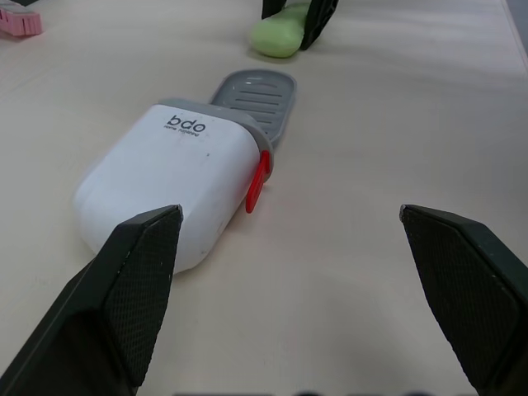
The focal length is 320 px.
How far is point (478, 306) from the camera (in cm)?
6.7
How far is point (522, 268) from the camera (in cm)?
6.3
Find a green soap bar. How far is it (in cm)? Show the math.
Location: (275, 37)
Edges: (256, 23), (303, 32)
Apparent size = √((303 − 256)² + (32 − 23)²) = 48 px
True size ≈ 4.2 cm
Distance = focal length × true size / apparent size = 320 × 4.2 / 48 = 28.0 cm
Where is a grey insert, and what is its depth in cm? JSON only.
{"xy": [262, 94], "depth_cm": 23.8}
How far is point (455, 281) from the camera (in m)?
0.07
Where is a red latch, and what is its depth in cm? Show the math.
Location: (265, 165)
Edges: (248, 212), (269, 152)
Apparent size = √((269 − 248)² + (212 − 152)²) = 64 px
True size ≈ 3.2 cm
Distance = focal length × true size / apparent size = 320 × 3.2 / 64 = 16.0 cm
